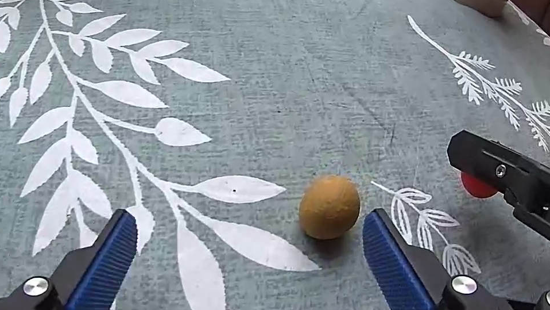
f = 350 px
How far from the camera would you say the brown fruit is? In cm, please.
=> 14cm.
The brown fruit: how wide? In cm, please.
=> 3cm.
